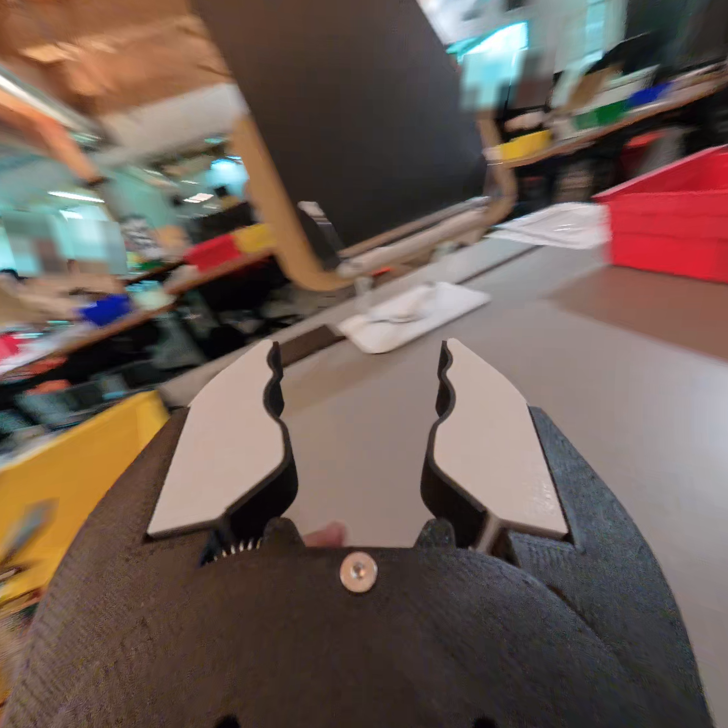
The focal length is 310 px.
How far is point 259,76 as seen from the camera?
1.233 feet

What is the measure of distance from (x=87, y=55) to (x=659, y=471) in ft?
22.595

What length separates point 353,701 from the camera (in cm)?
3.8

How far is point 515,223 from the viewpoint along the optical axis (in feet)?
2.612

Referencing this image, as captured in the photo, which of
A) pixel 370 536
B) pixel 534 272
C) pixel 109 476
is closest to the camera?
pixel 370 536

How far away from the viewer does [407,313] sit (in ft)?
1.715

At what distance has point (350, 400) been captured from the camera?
39.3cm

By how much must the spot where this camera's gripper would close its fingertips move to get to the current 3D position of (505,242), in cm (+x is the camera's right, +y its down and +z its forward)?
(32.9, -27.2, 56.3)

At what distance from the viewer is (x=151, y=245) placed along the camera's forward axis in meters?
2.232

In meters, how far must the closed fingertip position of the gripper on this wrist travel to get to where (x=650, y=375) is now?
0.302

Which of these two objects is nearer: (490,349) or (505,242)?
(490,349)

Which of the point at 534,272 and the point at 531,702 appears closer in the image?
the point at 531,702

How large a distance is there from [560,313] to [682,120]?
3.992 m

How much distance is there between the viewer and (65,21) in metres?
3.335

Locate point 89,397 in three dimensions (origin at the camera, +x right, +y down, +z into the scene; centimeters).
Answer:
(-44.8, 5.5, 49.9)

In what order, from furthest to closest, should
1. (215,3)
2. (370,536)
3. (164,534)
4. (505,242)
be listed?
(505,242) > (215,3) > (370,536) > (164,534)

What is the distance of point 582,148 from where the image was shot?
85.79 inches

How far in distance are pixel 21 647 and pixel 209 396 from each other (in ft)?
1.007

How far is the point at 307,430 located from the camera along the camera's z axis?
0.370 m

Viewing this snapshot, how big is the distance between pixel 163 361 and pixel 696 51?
298.9 centimetres

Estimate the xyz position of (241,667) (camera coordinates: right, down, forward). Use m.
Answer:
(-0.016, 0.040, 0.041)

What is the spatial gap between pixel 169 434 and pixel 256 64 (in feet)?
1.624

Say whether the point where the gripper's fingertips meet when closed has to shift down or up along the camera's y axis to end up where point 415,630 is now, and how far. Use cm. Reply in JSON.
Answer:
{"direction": "down", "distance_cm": 4.7}

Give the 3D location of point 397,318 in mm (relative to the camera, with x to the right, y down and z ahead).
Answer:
(58, -79, 530)

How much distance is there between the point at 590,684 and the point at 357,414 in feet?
1.085

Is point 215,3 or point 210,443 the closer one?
point 210,443

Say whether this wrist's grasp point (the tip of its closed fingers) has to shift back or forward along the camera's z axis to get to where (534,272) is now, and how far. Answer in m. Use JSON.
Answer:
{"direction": "forward", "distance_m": 0.390}
